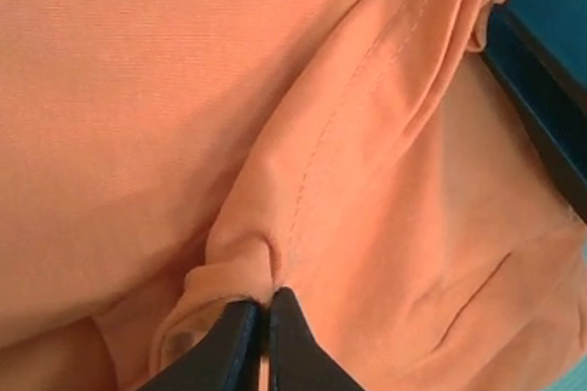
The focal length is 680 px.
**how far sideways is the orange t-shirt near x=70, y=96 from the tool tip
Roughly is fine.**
Probably 4 centimeters to the left.

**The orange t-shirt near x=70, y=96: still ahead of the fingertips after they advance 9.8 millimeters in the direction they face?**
yep

